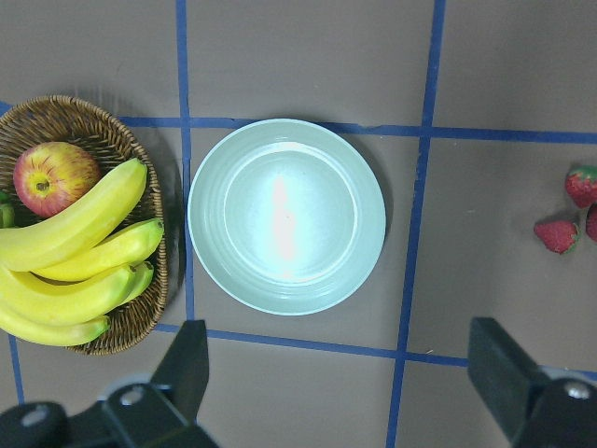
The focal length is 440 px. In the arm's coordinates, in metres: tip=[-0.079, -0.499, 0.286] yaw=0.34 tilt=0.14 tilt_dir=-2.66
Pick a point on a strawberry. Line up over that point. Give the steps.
Strawberry: at (561, 235)
Where the gripper would land: (362, 199)
Error right in the image ≈ 0.177 m
Error up in the image ≈ -0.030 m
Image right, in the arm's axes = (cos(yaw), sin(yaw)) = (cos(0.34), sin(0.34)) = (0.943, 0.333)
Image up, in the arm's axes = (-sin(yaw), cos(yaw)) = (-0.333, 0.943)
Move = error right × image right + error up × image up = 0.177 × (0.943, 0.333) + (-0.030) × (-0.333, 0.943) = (0.177, 0.031) m
Goal = tip + move = (-0.079, -0.499) + (0.177, 0.031) = (0.098, -0.468) m
Length of the move = √(0.177² + 0.031²) = 0.180 m
Lined up before moving (within 0.02 m)? 0.180 ≥ 0.02, so no
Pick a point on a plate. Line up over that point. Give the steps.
Plate: at (286, 212)
Where the gripper would land: (362, 199)
Error right in the image ≈ -0.077 m
Error up in the image ≈ -0.015 m
Image right, in the arm's axes = (cos(yaw), sin(yaw)) = (cos(0.34), sin(0.34)) = (0.943, 0.333)
Image up, in the arm's axes = (-sin(yaw), cos(yaw)) = (-0.333, 0.943)
Move = error right × image right + error up × image up = -0.077 × (0.943, 0.333) + (-0.015) × (-0.333, 0.943) = (-0.068, -0.040) m
Goal = tip + move = (-0.079, -0.499) + (-0.068, -0.040) = (-0.147, -0.539) m
Length of the move = √((-0.068)² + (-0.040)²) = 0.079 m
Lined up before moving (within 0.02 m)? 0.079 ≥ 0.02, so no
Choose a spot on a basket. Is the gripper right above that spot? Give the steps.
Basket: at (54, 117)
Where the gripper would land: (362, 199)
Error right in the image ≈ -0.308 m
Error up in the image ≈ 0.085 m
Image right, in the arm's axes = (cos(yaw), sin(yaw)) = (cos(0.34), sin(0.34)) = (0.943, 0.333)
Image up, in the arm's axes = (-sin(yaw), cos(yaw)) = (-0.333, 0.943)
Move = error right × image right + error up × image up = -0.308 × (0.943, 0.333) + 0.085 × (-0.333, 0.943) = (-0.319, -0.022) m
Goal = tip + move = (-0.079, -0.499) + (-0.319, -0.022) = (-0.398, -0.521) m
Length of the move = √((-0.319)² + (-0.022)²) = 0.320 m
Lined up (within 0.02 m)? 0.320 ≥ 0.02, so no
